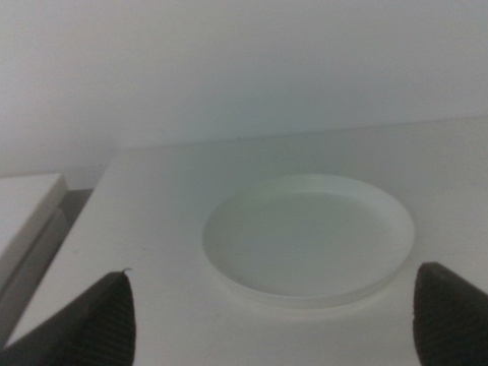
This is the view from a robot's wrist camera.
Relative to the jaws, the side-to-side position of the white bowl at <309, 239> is 4.1 cm right.
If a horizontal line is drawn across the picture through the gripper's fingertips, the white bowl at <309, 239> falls above it.
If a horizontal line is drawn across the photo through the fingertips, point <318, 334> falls below it.
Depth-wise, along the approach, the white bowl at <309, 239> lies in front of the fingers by 26.3 cm.
